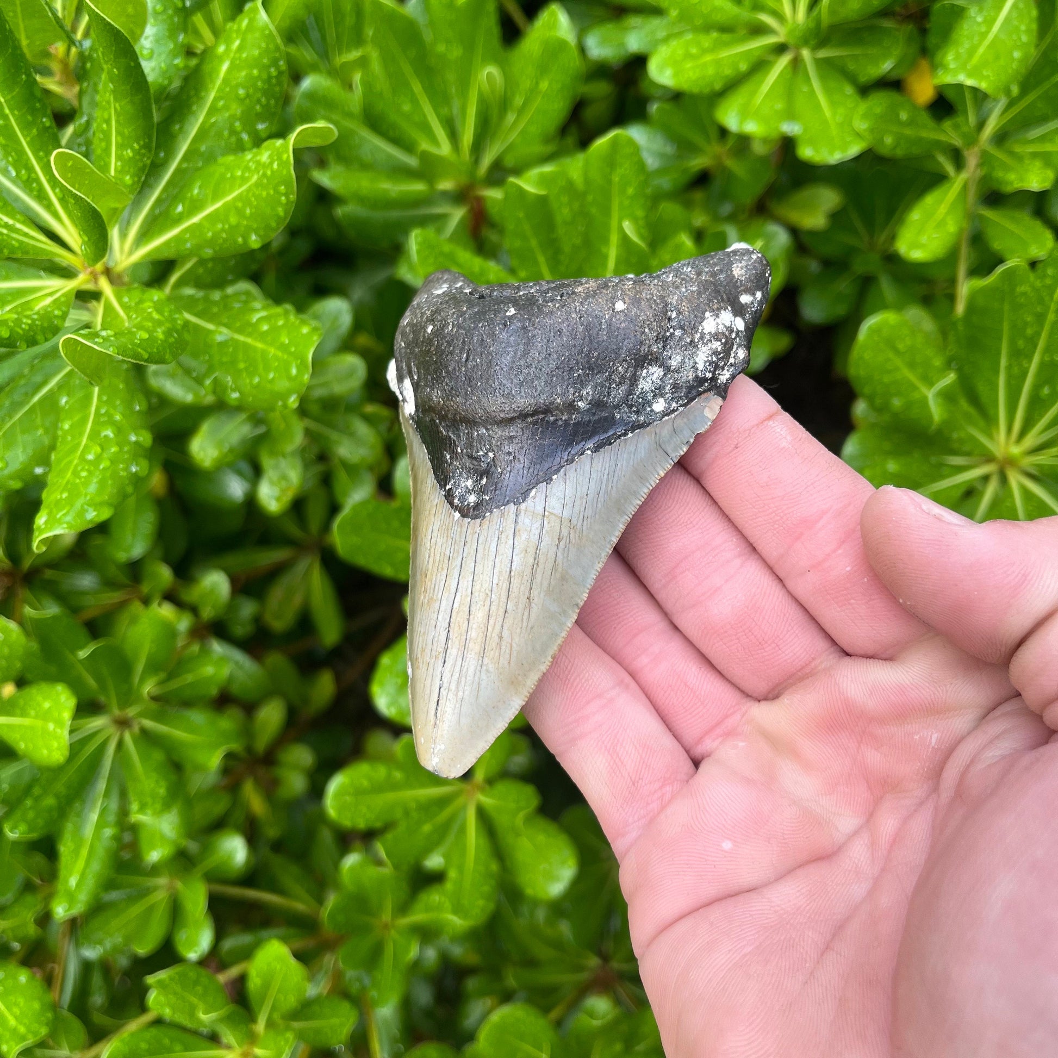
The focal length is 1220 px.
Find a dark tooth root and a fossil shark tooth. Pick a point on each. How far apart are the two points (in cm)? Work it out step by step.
Dark tooth root: pixel (566, 367), depth ≈ 24.3 cm
Fossil shark tooth: pixel (542, 460), depth ≈ 24.8 cm
Offset in the image plane ≈ 1.9 cm
Depth offset = 24.8 − 24.3 = 0.5 cm
Straight-line distance = √(offset in the image plane² + depth offset²) = √(1.9² + 0.5²) = 2.0 cm
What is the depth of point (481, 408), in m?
0.24
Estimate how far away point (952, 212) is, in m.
0.26
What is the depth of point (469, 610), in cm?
25.0
